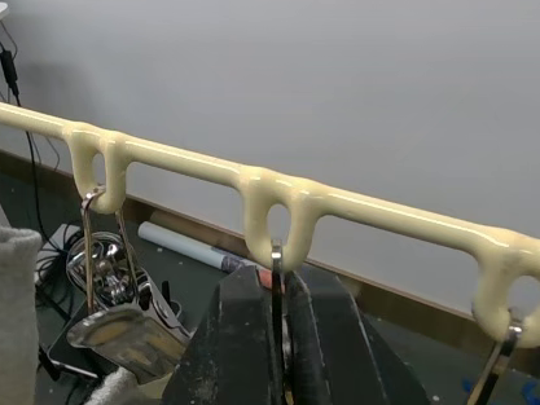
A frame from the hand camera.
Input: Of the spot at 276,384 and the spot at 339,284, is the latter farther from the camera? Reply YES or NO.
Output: YES
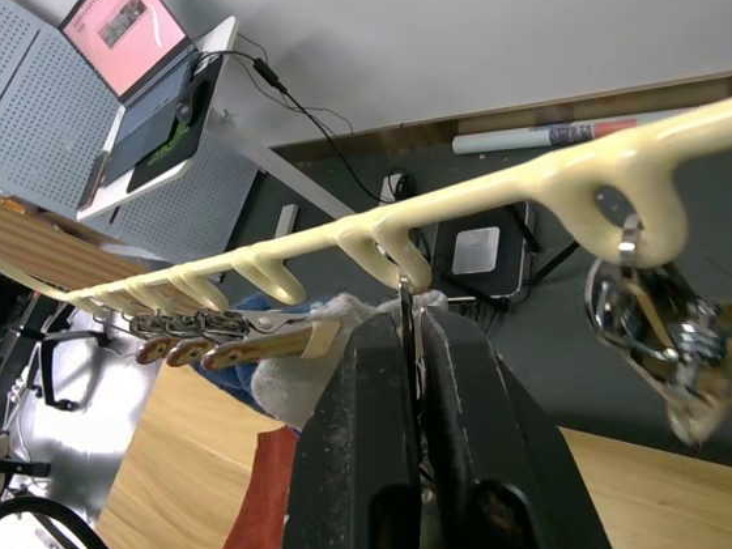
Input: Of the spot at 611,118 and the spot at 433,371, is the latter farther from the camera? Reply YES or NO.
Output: NO
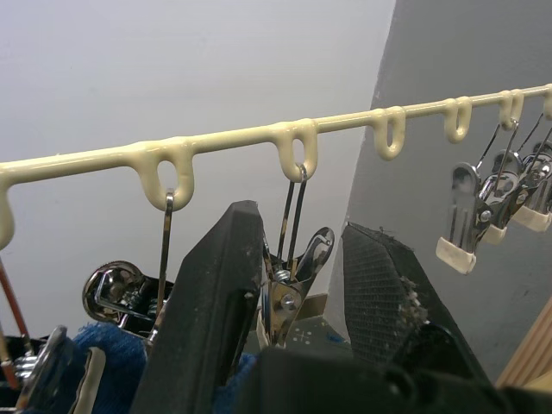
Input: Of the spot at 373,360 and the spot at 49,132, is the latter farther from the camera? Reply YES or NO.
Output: YES
